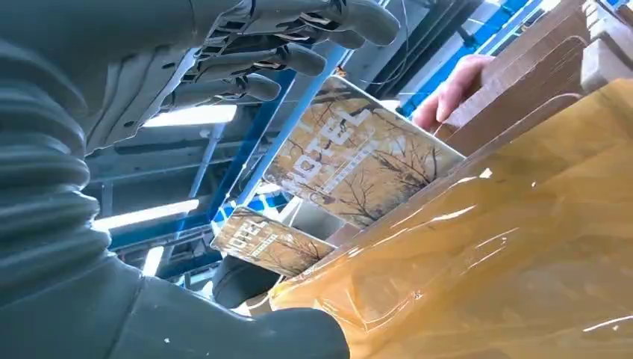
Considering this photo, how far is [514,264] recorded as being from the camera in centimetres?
8.0

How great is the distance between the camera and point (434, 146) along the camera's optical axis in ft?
0.297

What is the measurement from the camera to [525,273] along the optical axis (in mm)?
79

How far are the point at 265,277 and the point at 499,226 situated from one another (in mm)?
632

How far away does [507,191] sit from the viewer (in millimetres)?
79

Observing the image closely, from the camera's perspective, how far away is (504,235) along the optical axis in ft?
0.267

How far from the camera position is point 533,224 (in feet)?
0.249

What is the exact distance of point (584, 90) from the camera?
0.065 m

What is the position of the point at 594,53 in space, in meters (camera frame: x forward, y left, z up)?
(0.071, -0.060, 0.030)

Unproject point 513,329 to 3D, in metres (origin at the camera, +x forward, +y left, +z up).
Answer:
(0.081, -0.048, -0.037)

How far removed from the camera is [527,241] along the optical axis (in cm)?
7.8
